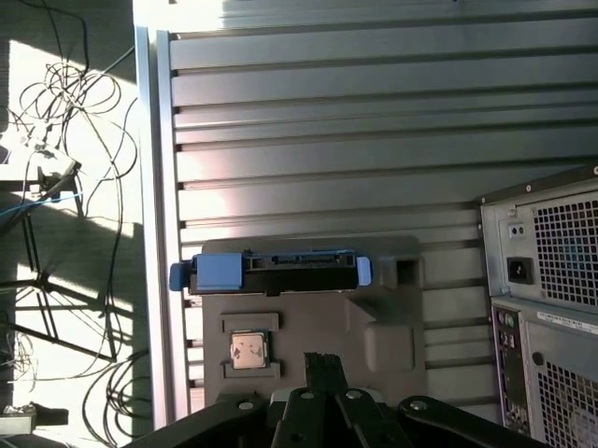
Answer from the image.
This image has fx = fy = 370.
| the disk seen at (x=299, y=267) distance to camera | 221mm |
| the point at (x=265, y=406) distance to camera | 106mm |
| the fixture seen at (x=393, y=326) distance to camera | 230mm |
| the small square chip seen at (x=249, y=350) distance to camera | 349mm |
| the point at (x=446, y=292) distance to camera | 375mm |
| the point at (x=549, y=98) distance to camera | 390mm |
